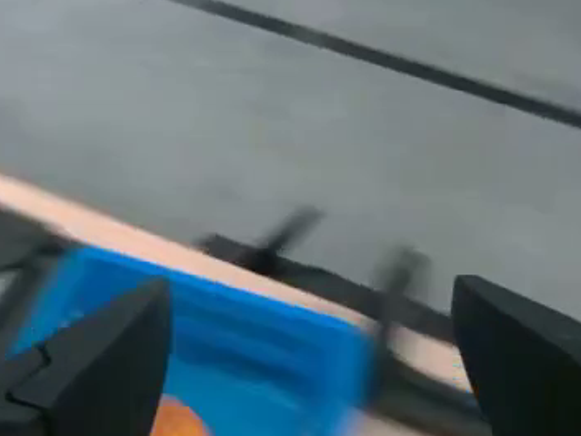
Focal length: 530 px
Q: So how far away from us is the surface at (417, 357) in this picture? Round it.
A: The distance between the lens and the surface at (417, 357) is 26cm.
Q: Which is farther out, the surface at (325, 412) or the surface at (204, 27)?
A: Of the surface at (325, 412) and the surface at (204, 27), the one sitting further away is the surface at (204, 27).
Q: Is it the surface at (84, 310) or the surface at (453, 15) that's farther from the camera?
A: Between the surface at (84, 310) and the surface at (453, 15), the more distant from the lens is the surface at (453, 15).
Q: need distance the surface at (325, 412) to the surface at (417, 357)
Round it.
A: Measured point to point, the surface at (325, 412) and the surface at (417, 357) are 8cm apart.
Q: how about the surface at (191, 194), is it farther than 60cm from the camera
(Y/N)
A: Y
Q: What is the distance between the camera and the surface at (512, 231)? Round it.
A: The surface at (512, 231) has a depth from the camera of 145cm.
